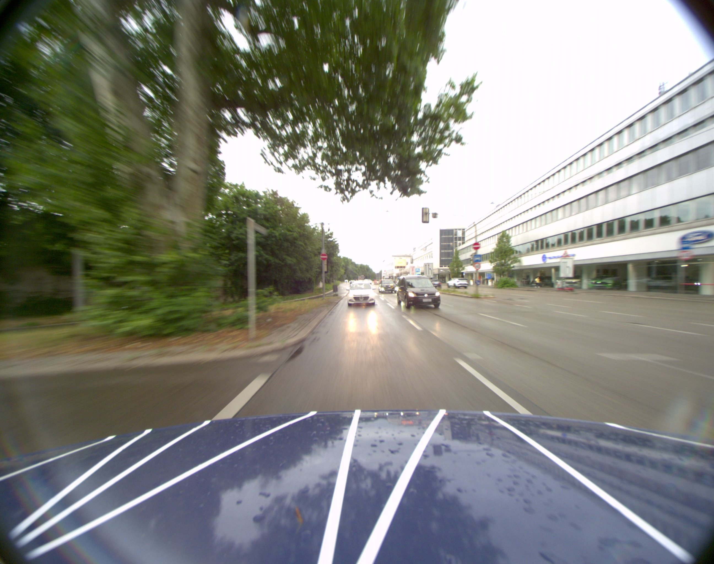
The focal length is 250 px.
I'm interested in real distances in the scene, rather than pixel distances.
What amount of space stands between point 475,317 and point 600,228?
97.3 feet

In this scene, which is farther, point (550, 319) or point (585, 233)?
point (585, 233)

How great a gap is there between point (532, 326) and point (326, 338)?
6805 millimetres

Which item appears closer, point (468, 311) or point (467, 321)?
point (467, 321)

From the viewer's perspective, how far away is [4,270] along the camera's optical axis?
1254 centimetres

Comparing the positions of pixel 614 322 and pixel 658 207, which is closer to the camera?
pixel 614 322

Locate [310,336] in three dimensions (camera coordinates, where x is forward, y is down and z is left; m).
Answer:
(7.48, 1.54, 1.44)

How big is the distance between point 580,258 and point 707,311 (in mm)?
21429

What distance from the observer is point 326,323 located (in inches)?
392

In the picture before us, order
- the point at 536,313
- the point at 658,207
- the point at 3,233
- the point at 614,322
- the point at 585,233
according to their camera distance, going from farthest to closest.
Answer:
the point at 585,233
the point at 658,207
the point at 3,233
the point at 536,313
the point at 614,322

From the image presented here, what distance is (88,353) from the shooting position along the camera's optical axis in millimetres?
5928

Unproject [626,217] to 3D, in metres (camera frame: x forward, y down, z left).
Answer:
(23.33, -6.23, -24.93)

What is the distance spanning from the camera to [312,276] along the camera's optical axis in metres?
35.5

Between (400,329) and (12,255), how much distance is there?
76.2 feet

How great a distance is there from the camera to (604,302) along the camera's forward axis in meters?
14.5

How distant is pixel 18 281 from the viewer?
13.1m

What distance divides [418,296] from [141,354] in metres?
11.2

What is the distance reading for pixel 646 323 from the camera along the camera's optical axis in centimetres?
825

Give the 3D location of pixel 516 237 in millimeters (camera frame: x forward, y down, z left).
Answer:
(43597, -8271, -27514)

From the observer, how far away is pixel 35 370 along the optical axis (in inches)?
195

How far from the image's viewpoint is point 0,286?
496 inches

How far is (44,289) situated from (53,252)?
10.9ft

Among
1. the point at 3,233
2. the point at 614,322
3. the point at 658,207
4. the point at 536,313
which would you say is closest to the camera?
the point at 614,322
